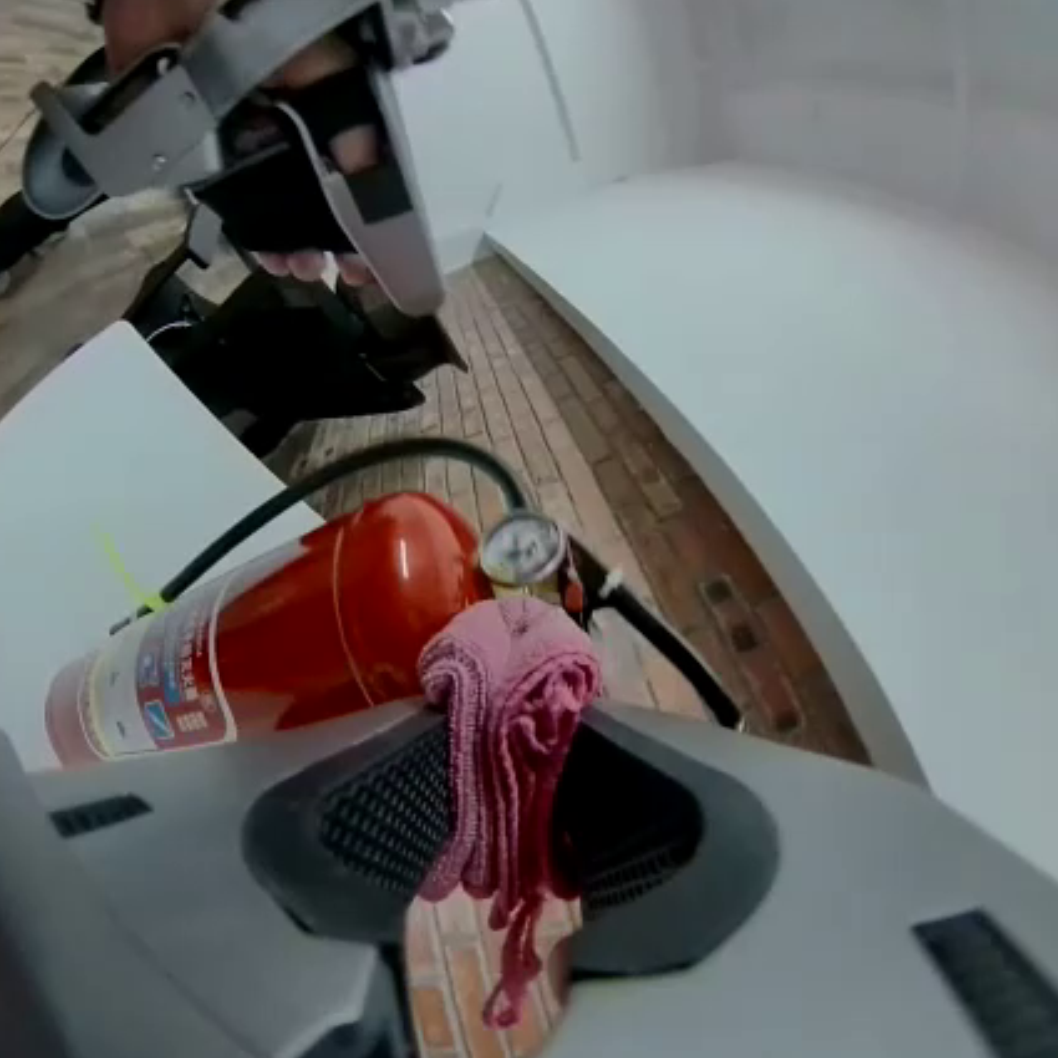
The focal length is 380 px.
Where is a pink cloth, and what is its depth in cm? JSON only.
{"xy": [514, 673], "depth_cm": 9.4}
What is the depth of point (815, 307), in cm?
55.2
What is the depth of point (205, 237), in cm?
61.3
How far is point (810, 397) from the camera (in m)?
0.445
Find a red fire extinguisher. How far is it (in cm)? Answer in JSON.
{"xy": [309, 633], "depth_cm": 13.9}
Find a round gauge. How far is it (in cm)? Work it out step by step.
Position in the image: (526, 548)
Edges: (494, 581), (553, 521)
Apparent span = √((553 − 494)² + (581 − 521)²) = 84 px
True span ≈ 3.6 cm
Depth = focal length × true span / apparent span = 380 × 3.6 / 84 = 16.3 cm
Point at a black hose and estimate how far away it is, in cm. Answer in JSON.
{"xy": [419, 446], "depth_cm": 24.7}
